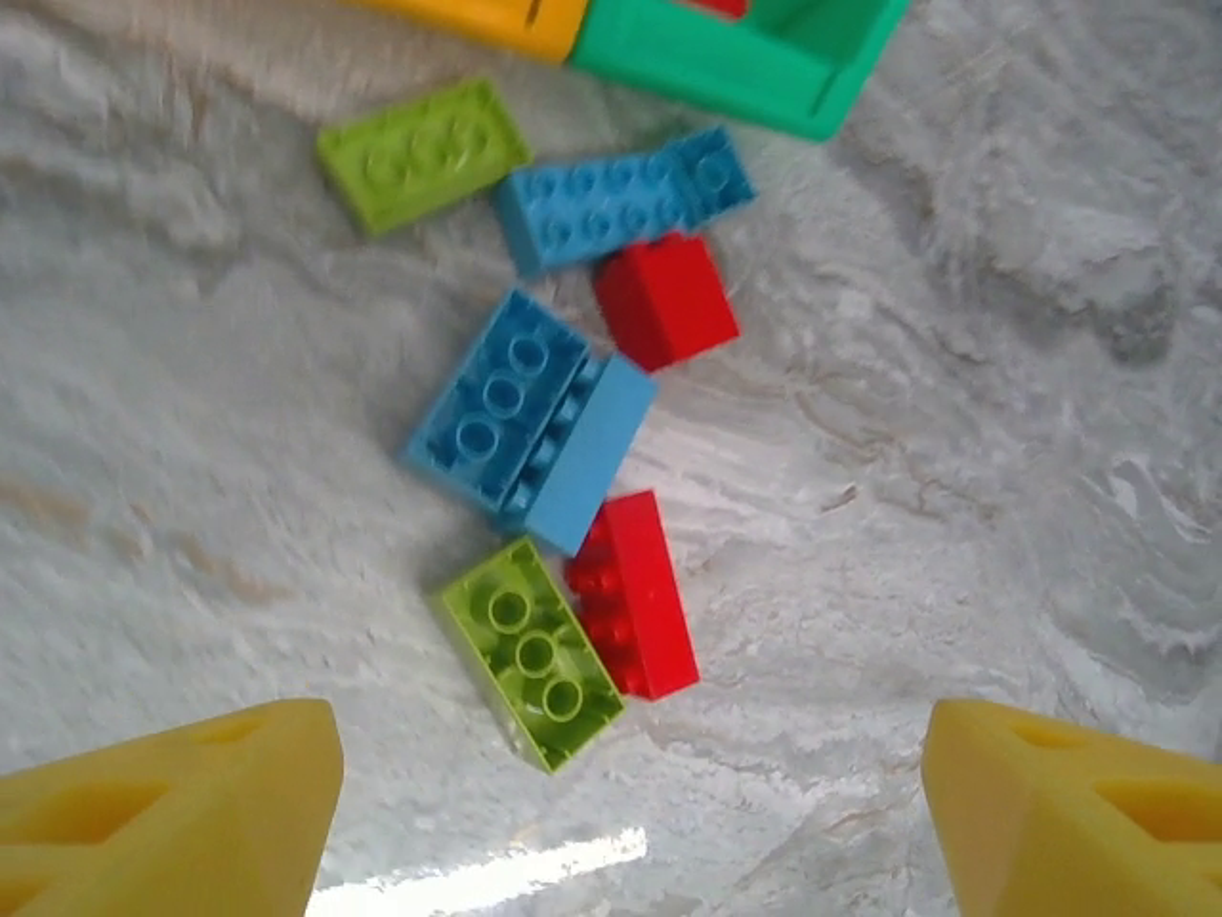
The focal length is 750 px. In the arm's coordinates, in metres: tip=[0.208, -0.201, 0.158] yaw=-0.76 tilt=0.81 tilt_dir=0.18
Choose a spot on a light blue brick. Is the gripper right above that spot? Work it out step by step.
Light blue brick: pixel (579, 457)
Going straight down, the gripper lands at: (364, 658)
Error right in the image ~ 0.052 m
Error up in the image ~ 0.059 m
Image right, in the arm's axes = (cos(yaw), sin(yaw)) = (cos(-0.76), sin(-0.76)) = (0.725, -0.689)
Image up, in the arm's axes = (-sin(yaw), cos(yaw)) = (0.689, 0.725)
Move = error right * image right + error up * image up = 0.052 * (0.725, -0.689) + 0.059 * (0.689, 0.725) = (0.078, 0.007) m
Target = tip + move = (0.208, -0.201) + (0.078, 0.007) = (0.286, -0.194) m
Length of the move = sqrt(0.078**2 + 0.007**2) = 0.078 m
Lined up (within 0.02 m)? 0.078 >= 0.02, so no
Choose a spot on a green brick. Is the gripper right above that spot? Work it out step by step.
Green brick: pixel (413, 157)
Going straight down, the gripper lands at: (364, 658)
Error right in the image ~ 0.002 m
Error up in the image ~ 0.153 m
Image right, in the arm's axes = (cos(yaw), sin(yaw)) = (cos(-0.76), sin(-0.76)) = (0.725, -0.689)
Image up, in the arm's axes = (-sin(yaw), cos(yaw)) = (0.689, 0.725)
Move = error right * image right + error up * image up = 0.002 * (0.725, -0.689) + 0.153 * (0.689, 0.725) = (0.107, 0.110) m
Target = tip + move = (0.208, -0.201) + (0.107, 0.110) = (0.315, -0.091) m
Length of the move = sqrt(0.107**2 + 0.110**2) = 0.153 m
Lined up (within 0.02 m)? 0.153 >= 0.02, so no
